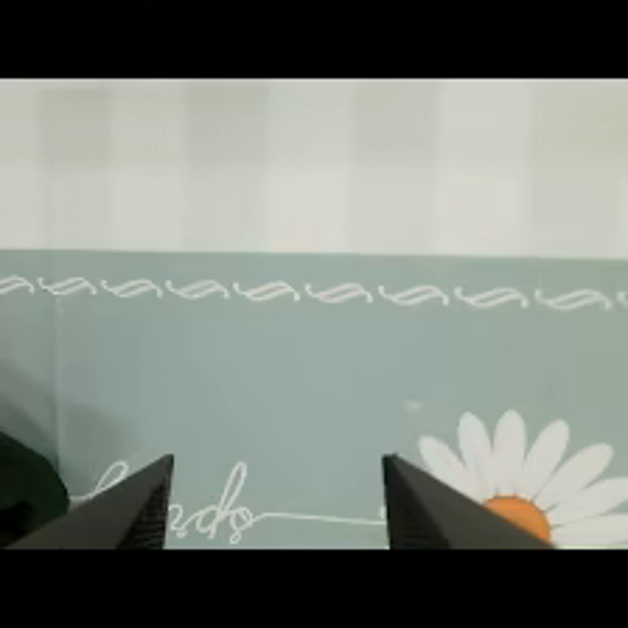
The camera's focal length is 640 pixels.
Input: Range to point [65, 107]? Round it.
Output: Approximately 33 centimeters.
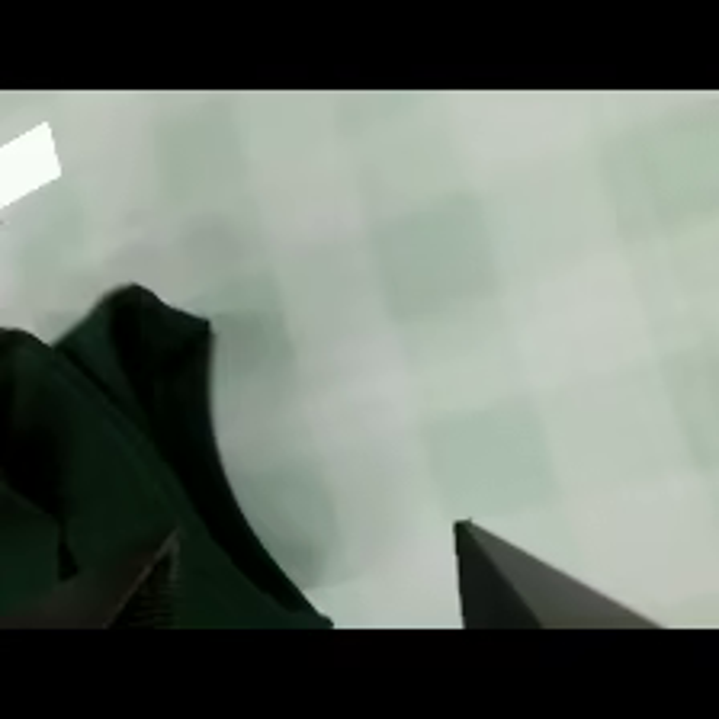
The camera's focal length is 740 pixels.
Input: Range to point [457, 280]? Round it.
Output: Approximately 26 centimeters.
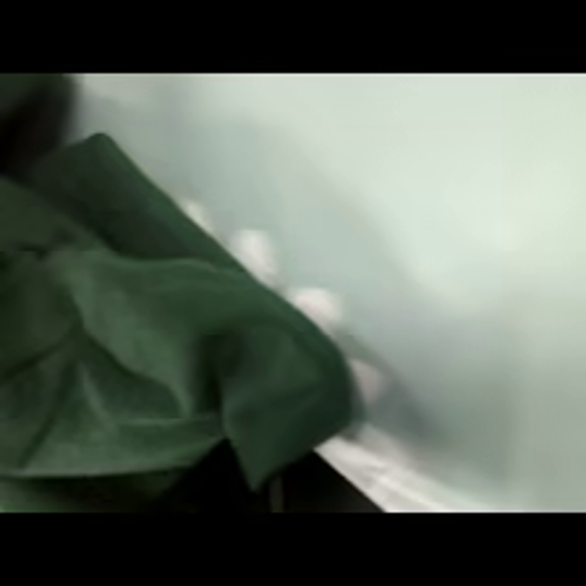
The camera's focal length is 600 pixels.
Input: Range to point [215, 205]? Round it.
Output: Approximately 15 centimeters.
